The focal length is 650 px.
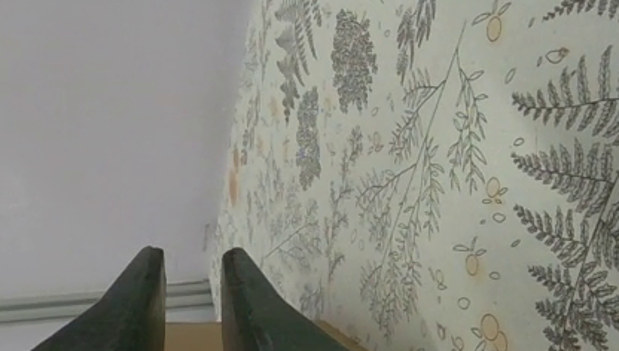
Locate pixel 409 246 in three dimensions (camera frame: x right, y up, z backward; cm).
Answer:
(4.5, -3.3, -30.9)

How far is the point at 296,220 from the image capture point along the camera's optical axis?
0.477m

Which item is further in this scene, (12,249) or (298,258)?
(12,249)

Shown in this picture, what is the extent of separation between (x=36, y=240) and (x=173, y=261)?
0.648 feet

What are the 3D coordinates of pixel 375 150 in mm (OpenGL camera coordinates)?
(32, 12, -338)

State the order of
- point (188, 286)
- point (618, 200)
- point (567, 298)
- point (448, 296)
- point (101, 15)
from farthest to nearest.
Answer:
point (188, 286), point (101, 15), point (448, 296), point (567, 298), point (618, 200)

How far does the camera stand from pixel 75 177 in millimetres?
718

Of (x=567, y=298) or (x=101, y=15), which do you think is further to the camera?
(x=101, y=15)

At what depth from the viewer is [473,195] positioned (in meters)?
0.257

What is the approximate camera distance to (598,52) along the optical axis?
7.66 inches

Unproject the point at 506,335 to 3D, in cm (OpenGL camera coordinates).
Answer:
(6.8, -5.7, -24.2)

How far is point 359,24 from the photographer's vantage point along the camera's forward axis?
349 mm

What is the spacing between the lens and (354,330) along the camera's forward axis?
37.8 centimetres

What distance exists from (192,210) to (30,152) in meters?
0.228

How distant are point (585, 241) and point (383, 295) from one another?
14.9 cm

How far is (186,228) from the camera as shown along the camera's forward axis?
33.42 inches

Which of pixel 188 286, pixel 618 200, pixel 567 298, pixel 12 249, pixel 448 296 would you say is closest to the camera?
pixel 618 200

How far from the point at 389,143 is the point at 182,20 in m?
0.346

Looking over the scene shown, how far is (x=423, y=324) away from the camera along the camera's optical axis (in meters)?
0.300

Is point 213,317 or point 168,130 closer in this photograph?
point 168,130

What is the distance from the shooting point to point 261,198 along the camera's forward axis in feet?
1.877

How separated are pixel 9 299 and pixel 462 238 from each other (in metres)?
0.788
